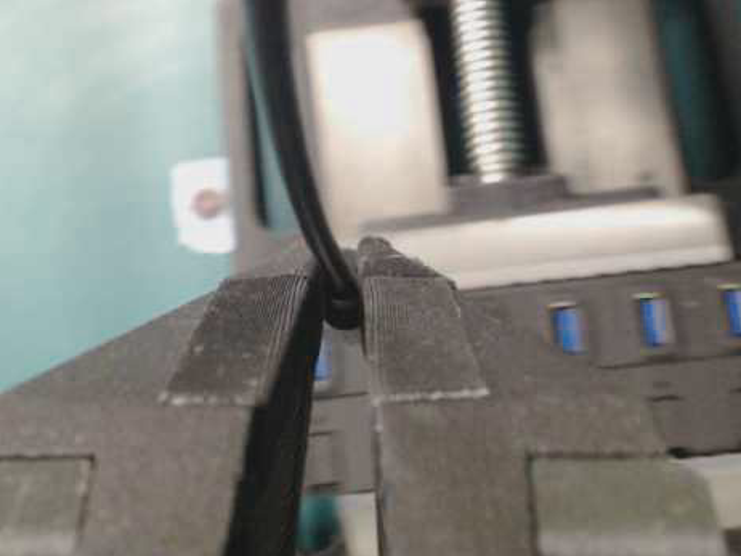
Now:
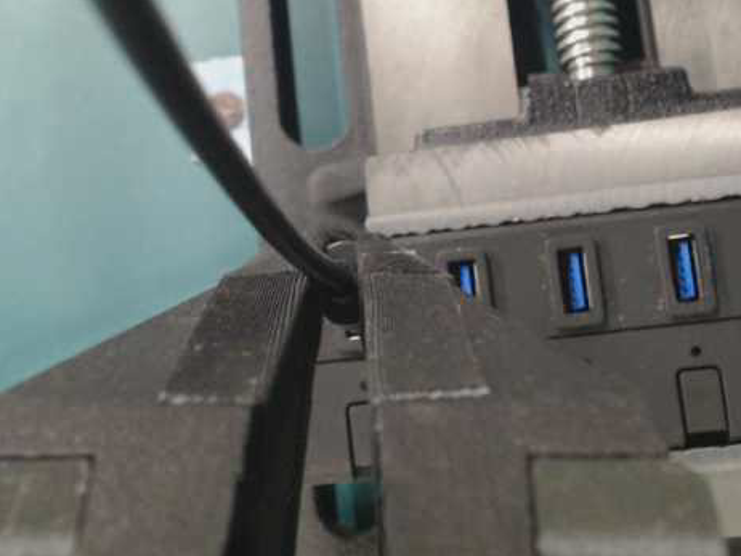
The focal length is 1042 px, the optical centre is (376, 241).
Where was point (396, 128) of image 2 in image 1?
[346, 218]
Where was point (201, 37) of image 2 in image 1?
[189, 143]
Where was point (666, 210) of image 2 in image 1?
[553, 285]
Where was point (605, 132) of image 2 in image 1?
[508, 222]
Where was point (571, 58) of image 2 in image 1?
[480, 165]
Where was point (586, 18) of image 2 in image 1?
[495, 135]
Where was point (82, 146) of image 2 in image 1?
[89, 231]
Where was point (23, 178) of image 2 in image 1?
[39, 258]
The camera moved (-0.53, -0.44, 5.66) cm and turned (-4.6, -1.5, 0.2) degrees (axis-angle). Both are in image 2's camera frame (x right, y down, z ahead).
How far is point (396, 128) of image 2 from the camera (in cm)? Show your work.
Match in image 1: (346, 218)
Lens distortion: small
Without the rotation = (346, 218) rotated by (4.6, 1.5, -0.2) degrees = (373, 134)
Disparity in x = 373 − 396 = -23 px
Pixels from centre = 373 − 376 = -3 px
Depth = (focal length × move right − pixels from centre × move ahead) ÷ disparity = (1042 × (-0.53) − (-3) × 5.66) ÷ (-23) = (-552.26 − (-16.98)) ÷ (-23) = -535.28 ÷ (-23) = 23.3 cm
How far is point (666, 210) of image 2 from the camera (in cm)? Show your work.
Match in image 1: (553, 285)
Lens distortion: small
Without the rotation = (553, 285) rotated by (4.6, 1.5, -0.2) degrees = (581, 201)
Disparity in x = 581 − 666 = -85 px
Pixels from centre = 581 − 376 = 205 px
Depth = (focal length × move right − pixels from centre × move ahead) ÷ disparity = (1042 × (-0.53) − 205 × 5.66) ÷ (-85) = (-552.26 − 1160.3) ÷ (-85) = -1712.56 ÷ (-85) = 20.1 cm
